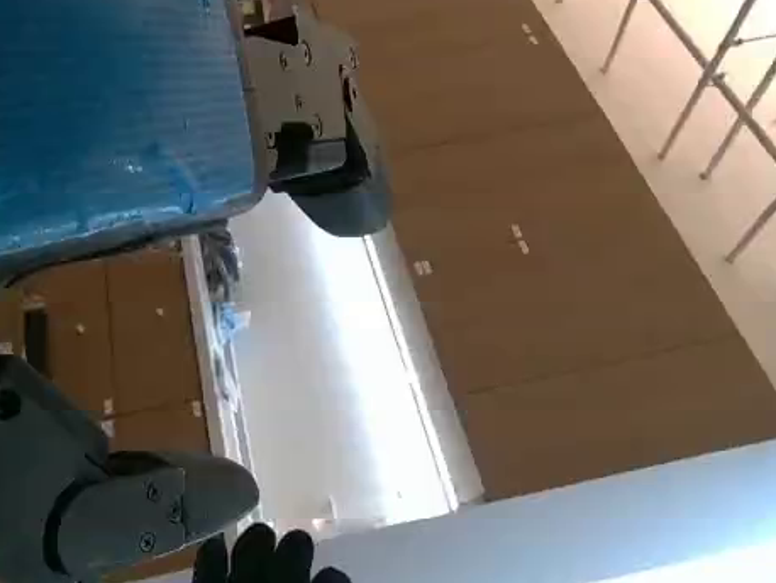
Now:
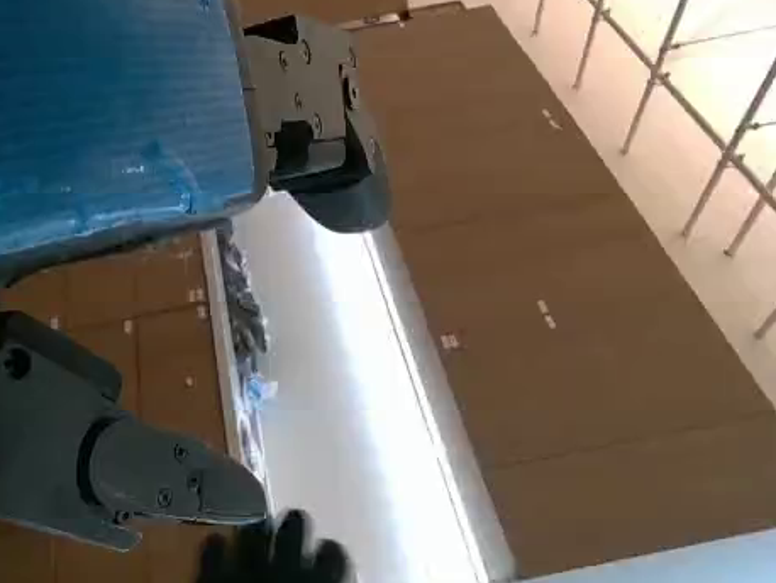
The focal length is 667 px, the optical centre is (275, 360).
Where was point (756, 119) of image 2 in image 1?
[740, 34]
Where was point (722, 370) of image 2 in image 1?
[691, 294]
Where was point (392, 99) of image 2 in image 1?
[367, 13]
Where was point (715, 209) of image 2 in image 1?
[693, 130]
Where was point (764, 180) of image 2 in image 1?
[744, 99]
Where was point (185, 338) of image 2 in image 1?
[155, 267]
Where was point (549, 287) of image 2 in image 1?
[524, 210]
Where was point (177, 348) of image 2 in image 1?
[147, 278]
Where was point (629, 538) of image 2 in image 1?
[594, 459]
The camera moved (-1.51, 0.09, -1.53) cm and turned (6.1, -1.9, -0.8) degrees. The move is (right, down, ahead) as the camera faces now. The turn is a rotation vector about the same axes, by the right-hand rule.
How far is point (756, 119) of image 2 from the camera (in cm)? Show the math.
Same point in image 1: (740, 34)
Lens distortion: small
With the camera's turn undone = (740, 34) rotated by (-6.1, 1.9, 0.8) degrees = (756, 118)
Parallax in y = 118 - 119 = -1 px, too small to triangulate
Depth ≈ 241.8 cm
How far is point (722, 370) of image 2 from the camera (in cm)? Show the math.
Same point in image 1: (691, 294)
Lens distortion: small
With the camera's turn undone = (691, 294) rotated by (-6.1, 1.9, 0.8) degrees = (721, 371)
Parallax in x = 721 - 722 = -1 px, too small to triangulate
Depth ≈ 177.6 cm
